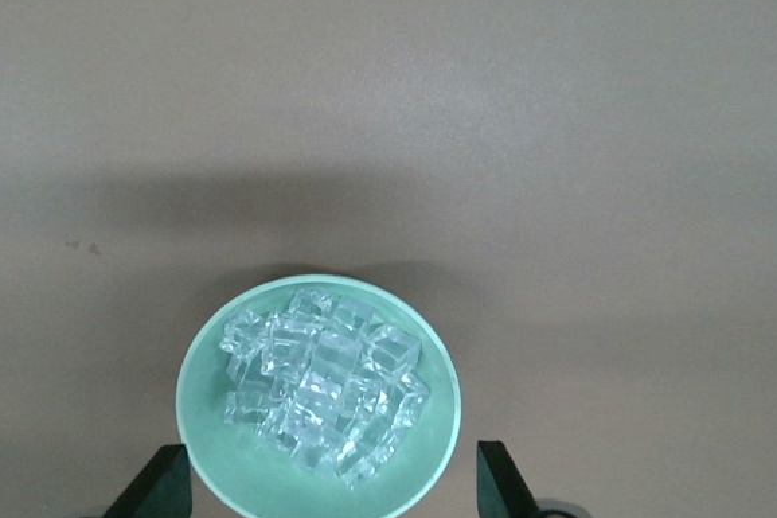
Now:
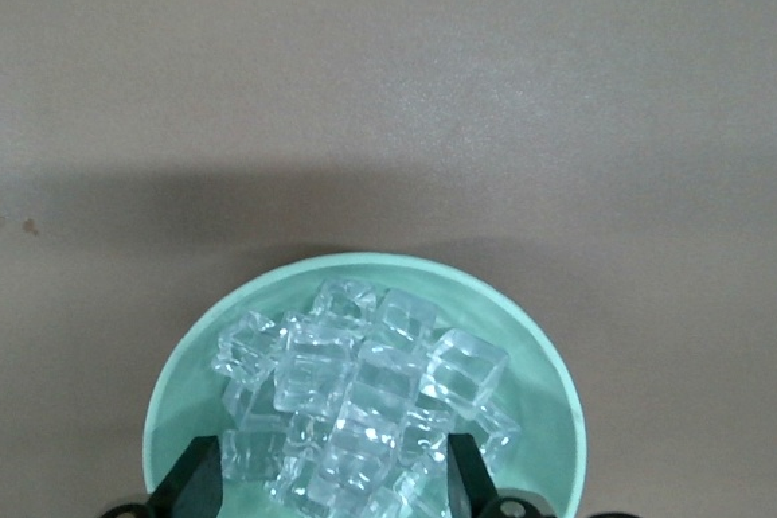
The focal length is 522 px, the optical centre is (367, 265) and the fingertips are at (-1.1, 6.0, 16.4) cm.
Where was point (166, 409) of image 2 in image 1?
[189, 377]
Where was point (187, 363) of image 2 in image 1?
[203, 345]
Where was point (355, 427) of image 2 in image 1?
[313, 386]
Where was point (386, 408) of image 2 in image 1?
[335, 375]
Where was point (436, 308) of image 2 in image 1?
[373, 309]
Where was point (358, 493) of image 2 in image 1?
[315, 430]
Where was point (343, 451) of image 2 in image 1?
[305, 400]
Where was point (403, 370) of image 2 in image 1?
[347, 351]
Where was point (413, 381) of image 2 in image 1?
[354, 358]
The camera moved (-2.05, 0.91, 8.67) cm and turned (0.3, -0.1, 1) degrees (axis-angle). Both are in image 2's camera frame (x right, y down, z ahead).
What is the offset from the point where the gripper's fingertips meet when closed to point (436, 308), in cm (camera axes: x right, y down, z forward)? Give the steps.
In image 1: (373, 309)
Lens distortion: small
Corrected for the turn = (373, 309) rotated by (-0.3, 0.1, -1) degrees = (375, 312)
Parallax in x = 375 − 436 = -61 px
Pixels from centre = 375 − 367 = 8 px
Depth = (focal length × move right − pixels from centre × move ahead) / parallax = (522 × (-2.05) − 8 × 8.67) / (-61) = (-1070.1 − 69.36) / (-61) = -1139.46 / (-61) = 18.7 cm
Right of the camera = (x − centre x) × depth / focal length = (436 − 367) × 18.7 / 522 = 2.5 cm
Down from the camera = (y − centre y) × depth / focal length = (308 − 265) × 18.7 / 522 = 1.5 cm
From the fingertips = (right, down, depth) − fingertips = (2.5, 1.5, 18.7) − (-1.1, 6.0, 16.4) = (3.6, -4.5, 2.3) cm
Between the fingers? no
